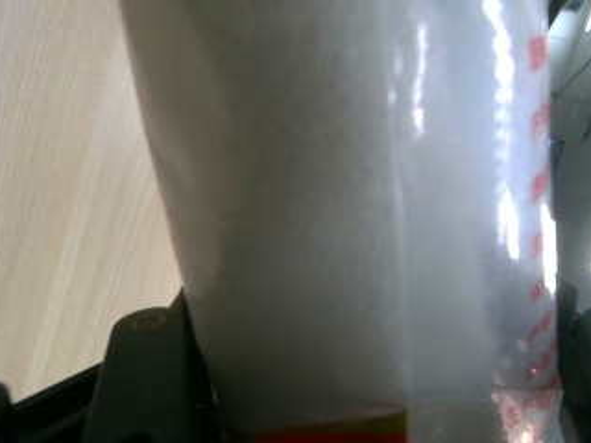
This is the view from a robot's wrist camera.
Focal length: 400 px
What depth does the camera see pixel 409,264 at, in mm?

60 millimeters.

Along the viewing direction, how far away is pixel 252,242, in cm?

6 centimeters.

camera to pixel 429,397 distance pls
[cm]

6 centimeters.

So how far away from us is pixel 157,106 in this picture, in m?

0.06 meters.

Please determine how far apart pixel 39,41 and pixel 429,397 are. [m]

0.20 meters.

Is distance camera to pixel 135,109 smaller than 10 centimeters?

No.

